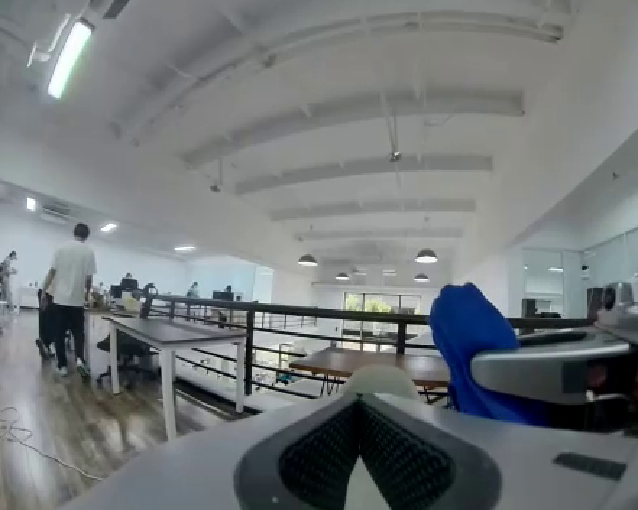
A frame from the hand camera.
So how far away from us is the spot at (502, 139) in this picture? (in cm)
~254cm
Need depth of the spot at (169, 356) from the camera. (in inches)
~47in
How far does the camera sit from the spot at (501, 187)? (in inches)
~114in
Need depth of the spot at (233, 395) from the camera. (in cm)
~181cm
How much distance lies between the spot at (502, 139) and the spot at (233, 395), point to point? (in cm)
~487cm
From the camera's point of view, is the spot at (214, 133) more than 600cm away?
no
